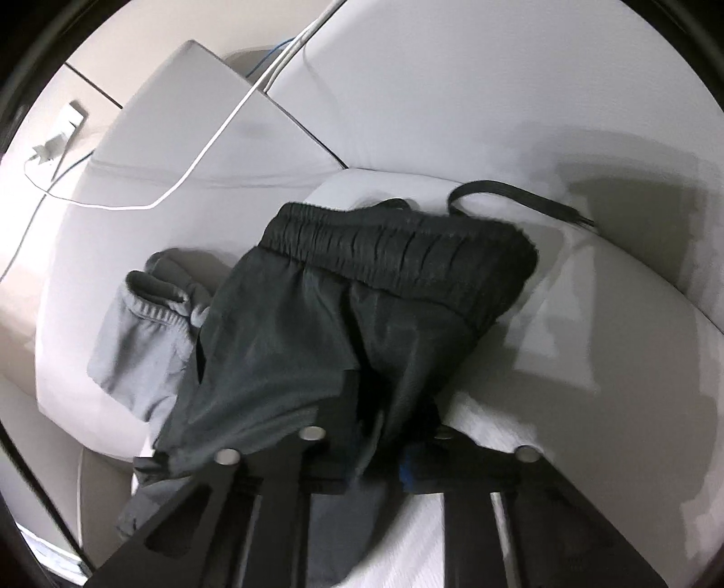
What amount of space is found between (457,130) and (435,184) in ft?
0.29

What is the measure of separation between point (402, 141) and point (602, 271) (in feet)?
0.66

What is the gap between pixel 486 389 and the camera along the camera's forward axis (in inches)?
5.08

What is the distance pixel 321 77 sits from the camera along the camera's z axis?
19.3 centimetres

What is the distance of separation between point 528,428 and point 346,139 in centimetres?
36.0

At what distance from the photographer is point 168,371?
0.37 metres

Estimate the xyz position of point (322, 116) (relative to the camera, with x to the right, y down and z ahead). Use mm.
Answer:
(-61, -242, 286)

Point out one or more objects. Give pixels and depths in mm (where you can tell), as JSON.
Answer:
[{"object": "light grey garment", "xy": [141, 343], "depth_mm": 350}, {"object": "pants", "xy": [317, 316]}, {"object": "white cable", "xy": [200, 156]}]

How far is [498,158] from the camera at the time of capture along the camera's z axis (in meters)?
0.15

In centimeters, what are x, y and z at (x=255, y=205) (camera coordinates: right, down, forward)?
(-19.1, -17.4, 41.2)

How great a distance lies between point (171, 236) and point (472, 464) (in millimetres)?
507

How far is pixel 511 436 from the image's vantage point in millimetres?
108

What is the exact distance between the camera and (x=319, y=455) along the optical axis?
7.0cm

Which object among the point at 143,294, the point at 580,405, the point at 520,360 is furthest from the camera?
the point at 143,294

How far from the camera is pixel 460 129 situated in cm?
15.5

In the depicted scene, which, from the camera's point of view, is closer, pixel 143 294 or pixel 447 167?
pixel 447 167

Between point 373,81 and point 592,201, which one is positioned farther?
point 373,81

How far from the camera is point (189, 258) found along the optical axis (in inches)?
15.85
